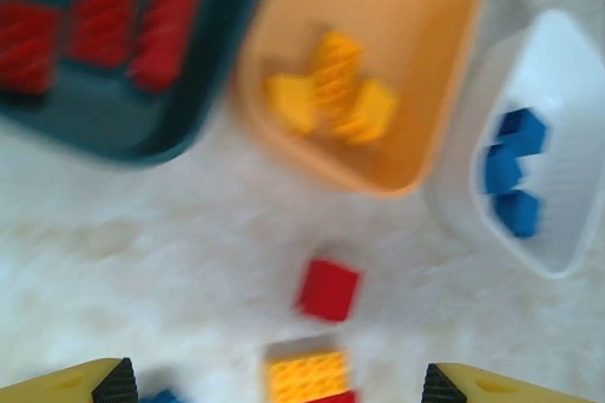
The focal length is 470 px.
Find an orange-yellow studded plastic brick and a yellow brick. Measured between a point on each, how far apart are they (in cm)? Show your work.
Orange-yellow studded plastic brick: pixel (306, 378), depth ≈ 33.8 cm
Yellow brick: pixel (290, 92), depth ≈ 33.1 cm
Difference across the image ≈ 20.7 cm
Depth difference = 33.8 − 33.1 = 0.7 cm
Distance = √(difference across the image² + depth difference²) = √(20.7² + 0.7²) = 20.7 cm
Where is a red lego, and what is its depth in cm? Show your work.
Position in the image: (22, 27)
Edge pixels: (15, 92), (25, 0)
Apparent span = √((25 − 15)² + (92 − 0)²) = 93 px
Physical span ≈ 5.4 cm
Distance = focal length × physical span ÷ apparent span = 470 × 5.4 ÷ 93 = 27.3 cm
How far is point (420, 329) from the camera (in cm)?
41.8
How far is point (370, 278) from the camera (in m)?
0.396
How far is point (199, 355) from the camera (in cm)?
32.3
